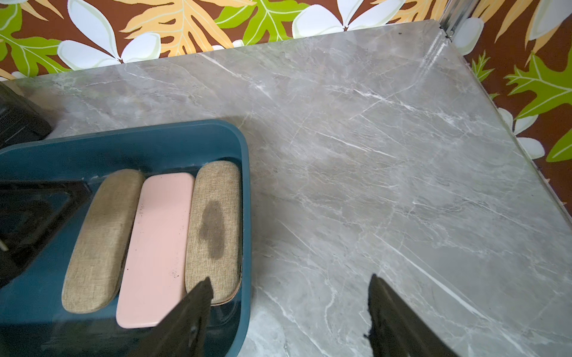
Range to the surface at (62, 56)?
432 mm.

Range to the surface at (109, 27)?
394 mm.

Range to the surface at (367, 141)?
312 mm.

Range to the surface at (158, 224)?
244 mm.

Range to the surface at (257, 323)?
228 mm.

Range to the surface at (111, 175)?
273 mm.

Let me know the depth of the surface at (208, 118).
352 mm.

